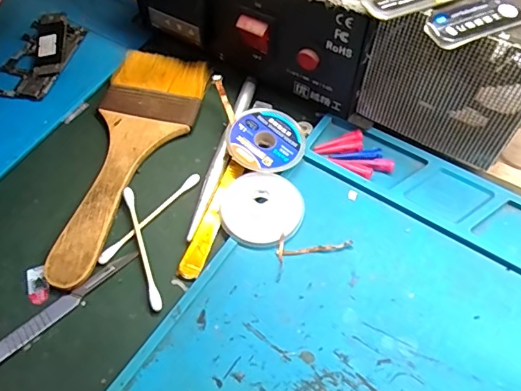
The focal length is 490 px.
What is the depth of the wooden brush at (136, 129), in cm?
28.8
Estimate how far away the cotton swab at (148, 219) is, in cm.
26.6
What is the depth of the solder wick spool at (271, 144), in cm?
28.6
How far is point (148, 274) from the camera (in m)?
0.25
